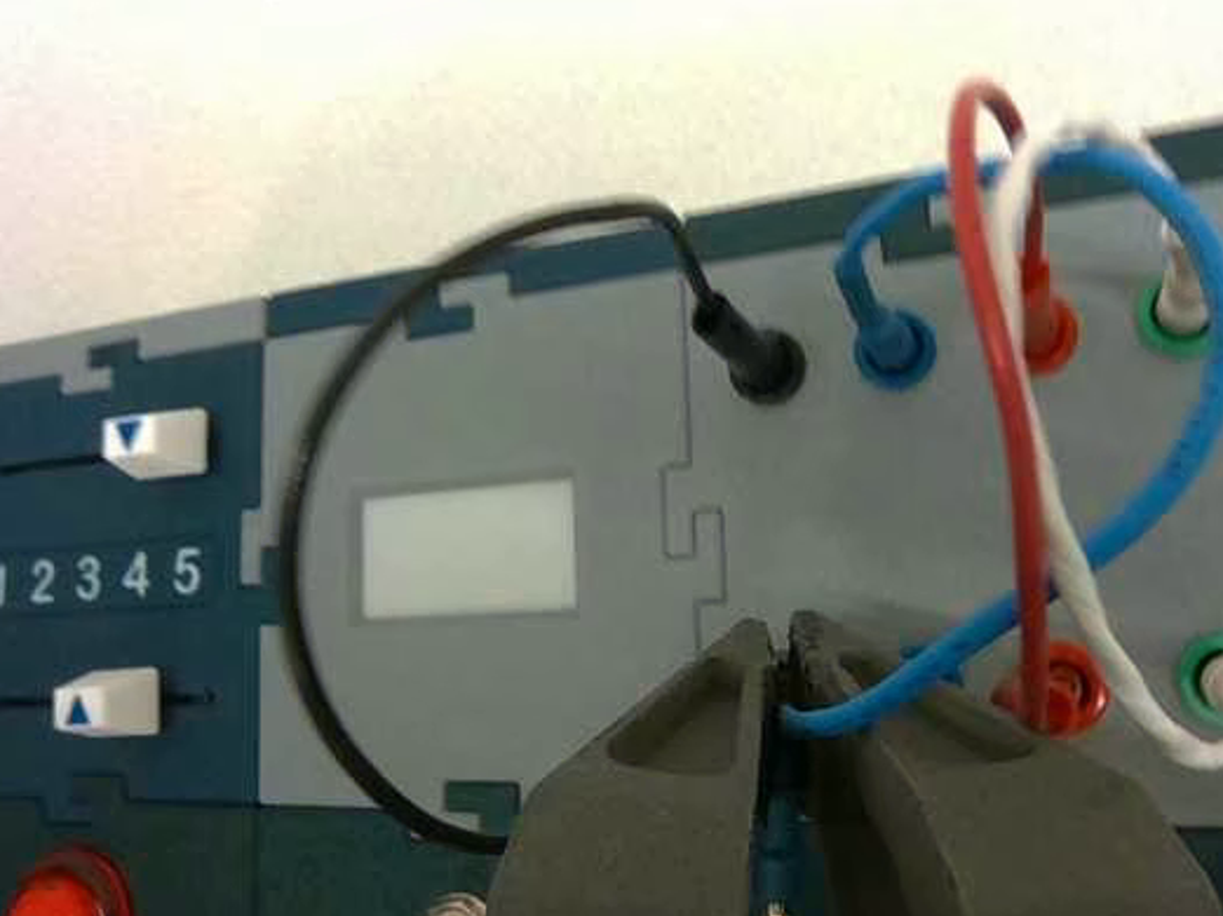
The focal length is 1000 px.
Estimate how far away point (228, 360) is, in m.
0.222
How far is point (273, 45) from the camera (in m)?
0.347
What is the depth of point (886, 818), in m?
0.090
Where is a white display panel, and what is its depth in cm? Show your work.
Location: (468, 546)
Endpoints: (464, 489), (470, 614)
Apparent size = √((470 − 464)² + (614 − 489)²) = 125 px
Physical size ≈ 2.5 cm
Depth = focal length × physical size ÷ apparent size = 1000 × 2.5 ÷ 125 = 20.0 cm
